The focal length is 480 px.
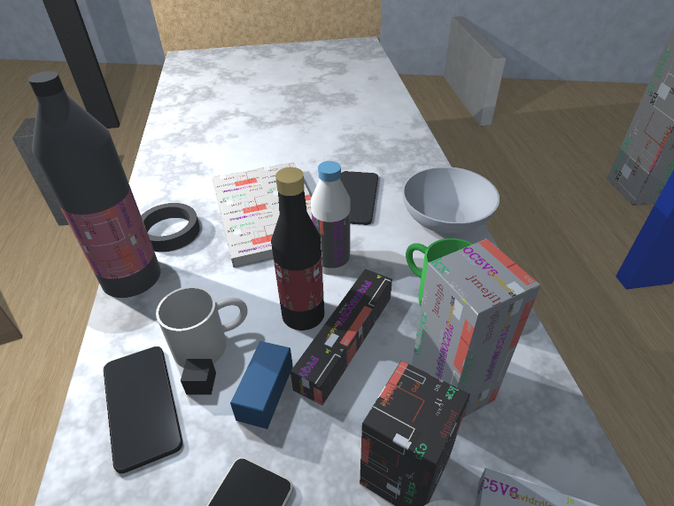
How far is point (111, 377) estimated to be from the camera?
59.6 centimetres

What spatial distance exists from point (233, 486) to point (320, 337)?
190 mm

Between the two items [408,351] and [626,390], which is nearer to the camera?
[408,351]

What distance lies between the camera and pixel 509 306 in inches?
17.10

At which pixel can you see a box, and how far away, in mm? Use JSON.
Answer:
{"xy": [341, 337], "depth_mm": 594}

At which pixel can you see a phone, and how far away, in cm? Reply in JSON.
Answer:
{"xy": [141, 409], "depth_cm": 56.4}

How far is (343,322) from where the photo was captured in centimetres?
61.1

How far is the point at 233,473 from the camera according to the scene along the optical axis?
1.668 feet

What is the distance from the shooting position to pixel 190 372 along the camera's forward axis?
1.882 ft

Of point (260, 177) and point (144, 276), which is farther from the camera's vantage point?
point (260, 177)

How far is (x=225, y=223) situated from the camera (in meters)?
0.794

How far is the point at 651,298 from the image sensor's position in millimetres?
1820

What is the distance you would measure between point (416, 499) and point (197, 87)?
1.098 m

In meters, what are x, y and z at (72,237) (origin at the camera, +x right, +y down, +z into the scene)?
(-1.171, -0.066, 2.127)

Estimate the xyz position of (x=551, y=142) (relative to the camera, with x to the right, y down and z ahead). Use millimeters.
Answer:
(1167, -603, 2648)

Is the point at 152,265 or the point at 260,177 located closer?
the point at 152,265

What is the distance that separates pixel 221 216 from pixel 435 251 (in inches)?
14.24

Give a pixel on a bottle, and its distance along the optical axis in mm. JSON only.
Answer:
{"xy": [92, 190], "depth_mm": 581}

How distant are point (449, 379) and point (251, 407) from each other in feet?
0.705

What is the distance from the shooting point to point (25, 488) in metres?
1.342
